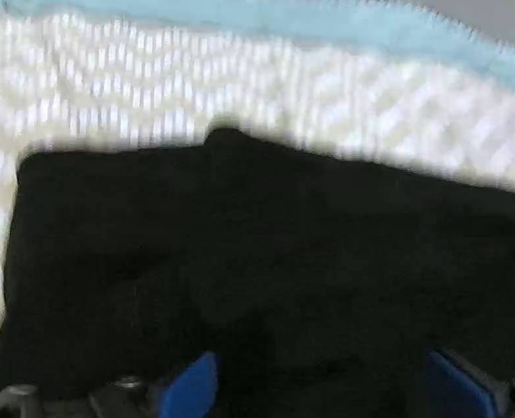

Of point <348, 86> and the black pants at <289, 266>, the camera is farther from point <348, 86>.
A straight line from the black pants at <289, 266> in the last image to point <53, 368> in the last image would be 0.100 meters long.
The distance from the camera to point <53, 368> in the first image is 0.149 meters.
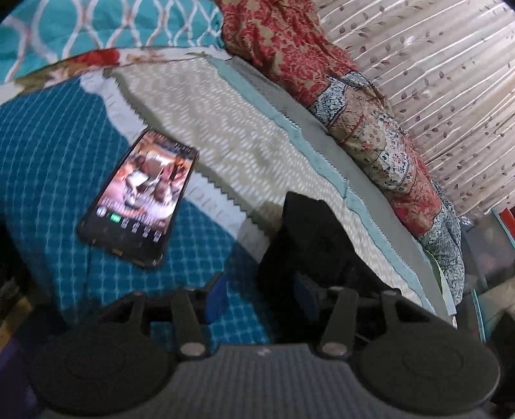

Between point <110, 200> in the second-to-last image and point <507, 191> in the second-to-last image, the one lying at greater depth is point <507, 191> in the second-to-last image.
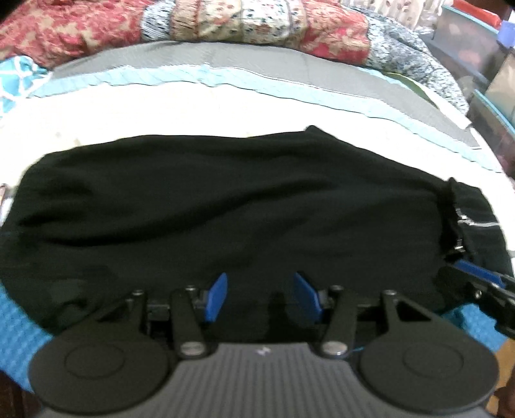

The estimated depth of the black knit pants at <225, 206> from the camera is 0.202 meters.
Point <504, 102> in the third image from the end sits 0.386 meters from the camera.
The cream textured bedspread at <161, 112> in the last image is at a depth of 0.307 meters.
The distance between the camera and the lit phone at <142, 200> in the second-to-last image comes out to 0.202 meters.
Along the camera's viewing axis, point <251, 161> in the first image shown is 0.218 meters out.
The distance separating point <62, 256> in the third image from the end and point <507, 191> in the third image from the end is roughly 0.231 meters.
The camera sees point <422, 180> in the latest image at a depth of 0.274 meters.
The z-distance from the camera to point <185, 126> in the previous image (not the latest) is 0.296 meters.
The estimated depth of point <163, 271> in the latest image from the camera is 0.165 meters.
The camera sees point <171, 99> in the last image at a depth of 0.335 meters.
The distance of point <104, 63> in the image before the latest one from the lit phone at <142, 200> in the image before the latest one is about 0.259 meters.
